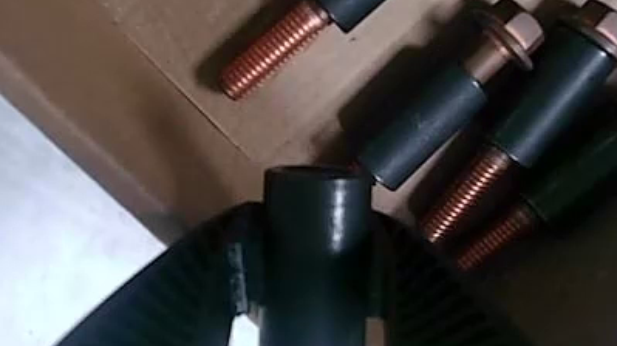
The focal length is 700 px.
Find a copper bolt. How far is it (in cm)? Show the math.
Location: (302, 23)
Opposite edges: (224, 91), (320, 8)
Span in the image = sqrt((320 - 224)**2 + (91 - 8)**2) = 127 px
Actual span ~ 3.0 cm
Distance = focal length * actual span / span in the image = 700 * 3.0 / 127 = 16.5 cm
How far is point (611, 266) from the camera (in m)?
0.16
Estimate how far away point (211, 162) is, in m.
0.16
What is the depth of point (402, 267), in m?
0.12
